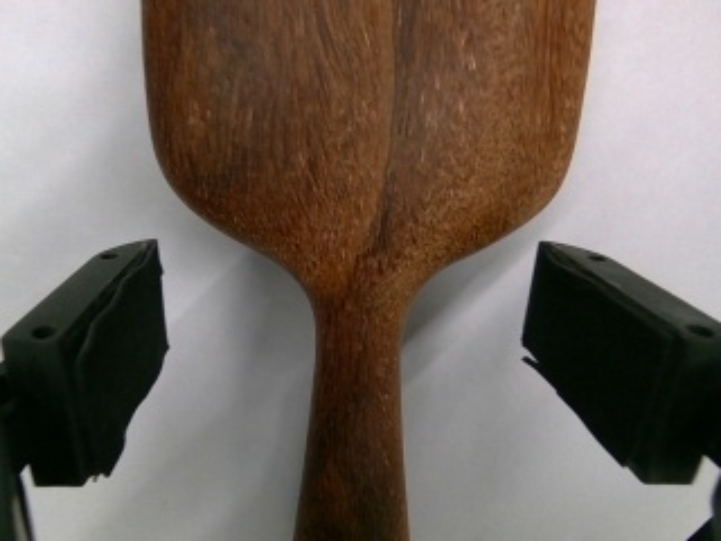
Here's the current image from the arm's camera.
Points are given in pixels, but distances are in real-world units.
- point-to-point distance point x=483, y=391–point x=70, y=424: 4 inches
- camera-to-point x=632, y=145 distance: 5 inches
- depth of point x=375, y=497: 4 inches
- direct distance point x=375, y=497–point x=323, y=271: 2 inches
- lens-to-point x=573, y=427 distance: 5 inches
